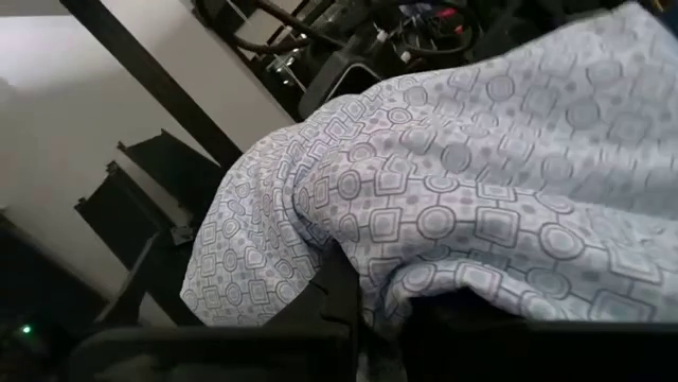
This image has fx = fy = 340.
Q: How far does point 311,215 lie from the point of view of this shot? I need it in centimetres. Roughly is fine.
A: 10 centimetres.
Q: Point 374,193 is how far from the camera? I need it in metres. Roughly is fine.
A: 0.08 metres.
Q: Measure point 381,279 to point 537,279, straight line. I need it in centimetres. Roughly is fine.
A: 3 centimetres.
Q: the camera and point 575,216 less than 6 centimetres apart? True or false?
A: False.
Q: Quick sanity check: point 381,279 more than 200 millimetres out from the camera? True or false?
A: False.
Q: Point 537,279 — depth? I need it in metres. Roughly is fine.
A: 0.07 metres.
